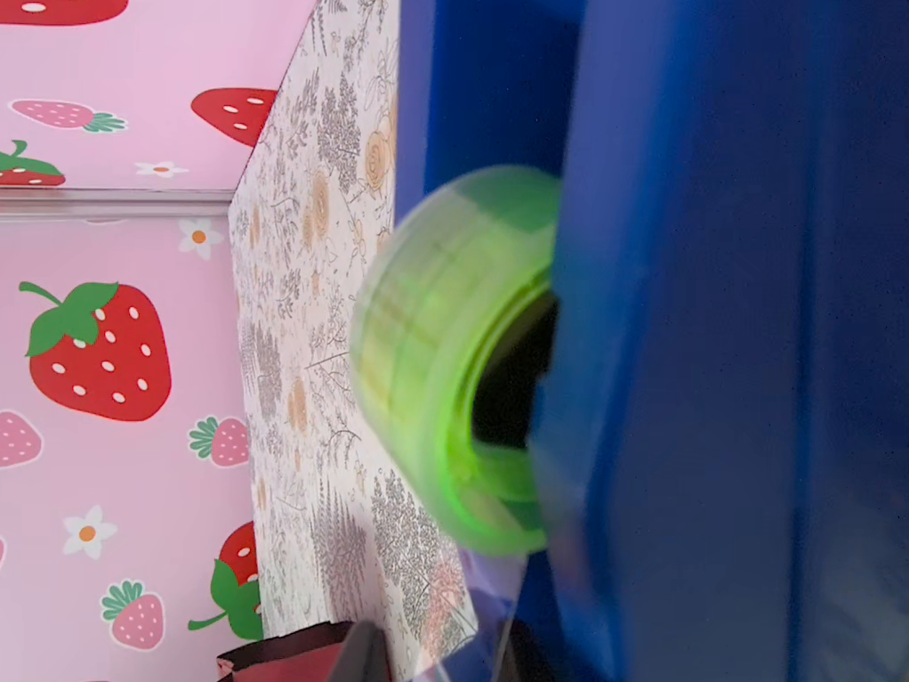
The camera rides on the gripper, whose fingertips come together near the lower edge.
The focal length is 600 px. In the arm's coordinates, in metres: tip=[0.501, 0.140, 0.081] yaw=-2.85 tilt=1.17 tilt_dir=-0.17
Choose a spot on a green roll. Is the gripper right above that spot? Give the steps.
Green roll: pixel (446, 350)
Going straight down, the gripper lands at: (456, 649)
Error right in the image ≈ 0.029 m
Error up in the image ≈ 0.049 m
Image right, in the arm's axes = (cos(yaw), sin(yaw)) = (cos(-2.85), sin(-2.85)) = (-0.958, -0.287)
Image up, in the arm's axes = (-sin(yaw), cos(yaw)) = (0.287, -0.958)
Move = error right × image right + error up × image up = 0.029 × (-0.958, -0.287) + 0.049 × (0.287, -0.958) = (-0.014, -0.055) m
Goal = tip + move = (0.501, 0.140) + (-0.014, -0.055) = (0.487, 0.085) m
Distance to move = √((-0.014)² + (-0.055)²) = 0.057 m
Lined up (within 0.02 m)? 0.057 ≥ 0.02, so no
